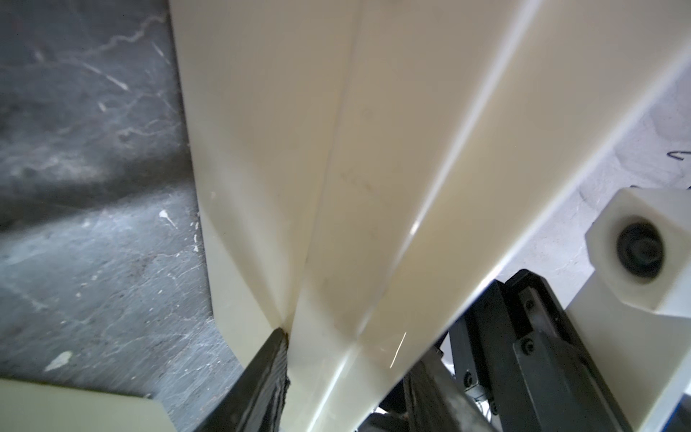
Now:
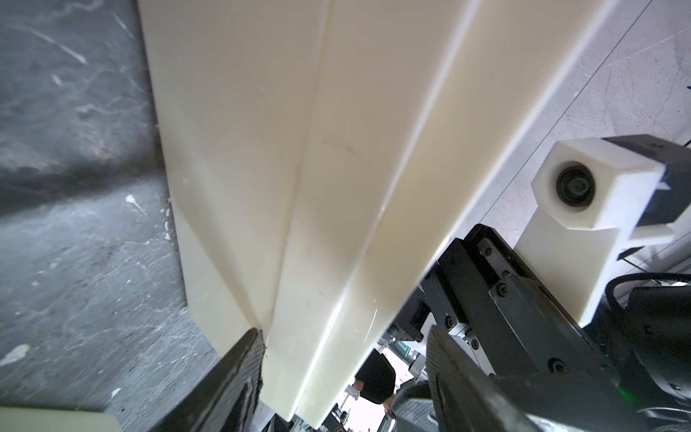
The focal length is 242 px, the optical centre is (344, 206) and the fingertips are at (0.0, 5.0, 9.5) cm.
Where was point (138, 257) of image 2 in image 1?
[169, 269]
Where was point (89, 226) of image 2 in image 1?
[126, 241]
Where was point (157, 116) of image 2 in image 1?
[189, 135]
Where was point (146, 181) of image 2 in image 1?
[178, 197]
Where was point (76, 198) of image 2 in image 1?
[116, 214]
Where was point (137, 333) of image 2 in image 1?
[166, 341]
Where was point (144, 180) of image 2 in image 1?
[176, 196]
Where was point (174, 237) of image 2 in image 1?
[202, 249]
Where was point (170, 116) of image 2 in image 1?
[201, 135]
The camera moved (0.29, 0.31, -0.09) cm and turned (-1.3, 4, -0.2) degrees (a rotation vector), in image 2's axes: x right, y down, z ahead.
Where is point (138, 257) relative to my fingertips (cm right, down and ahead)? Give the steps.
Same point in image 1: (169, 269)
Lens distortion: small
Without the rotation = (169, 269) rotated by (1.3, -4, 0.2) degrees = (143, 266)
Parallax in y = 266 - 257 = 9 px, too small to triangulate
Depth ≈ 10.5 cm
Right of the camera = (x - centre x) × depth / focal length = (138 - 344) × 10.5 / 242 = -8.9 cm
Down from the camera = (y - centre y) × depth / focal length = (257 - 206) × 10.5 / 242 = 2.2 cm
Offset = (right, down, depth) - fingertips = (-8.9, 2.2, 10.5) - (0.0, 5.0, 9.5) = (-8.9, -2.8, 1.0) cm
Between the fingers? no
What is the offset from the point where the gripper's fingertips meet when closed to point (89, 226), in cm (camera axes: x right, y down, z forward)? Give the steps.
Same point in image 1: (126, 241)
Lens distortion: small, but non-square pixels can throw off triangulation
Depth ≈ 8.4 cm
Right of the camera = (x - centre x) × depth / focal length = (89 - 344) × 8.4 / 242 = -8.9 cm
Down from the camera = (y - centre y) × depth / focal length = (226 - 206) × 8.4 / 242 = 0.7 cm
Offset = (right, down, depth) - fingertips = (-8.9, 0.7, 8.4) - (0.0, 5.0, 9.5) = (-8.9, -4.3, -1.1) cm
Between the fingers? no
